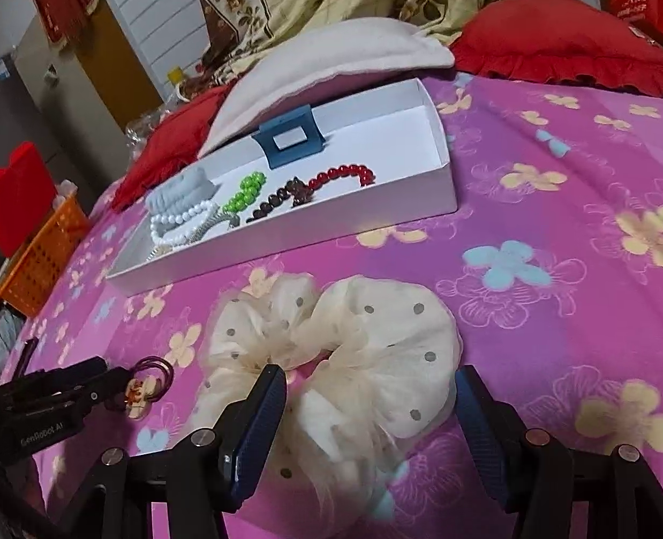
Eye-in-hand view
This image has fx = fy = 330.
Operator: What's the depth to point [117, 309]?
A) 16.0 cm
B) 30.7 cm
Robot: B
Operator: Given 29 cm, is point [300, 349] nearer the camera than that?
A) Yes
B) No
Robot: A
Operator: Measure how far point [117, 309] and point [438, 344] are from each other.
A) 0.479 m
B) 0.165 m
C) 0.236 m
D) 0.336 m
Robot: D
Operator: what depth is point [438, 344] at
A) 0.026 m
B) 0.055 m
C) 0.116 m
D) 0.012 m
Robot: C
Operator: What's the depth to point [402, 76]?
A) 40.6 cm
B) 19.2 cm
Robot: A
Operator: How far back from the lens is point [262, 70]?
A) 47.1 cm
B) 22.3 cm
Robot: A
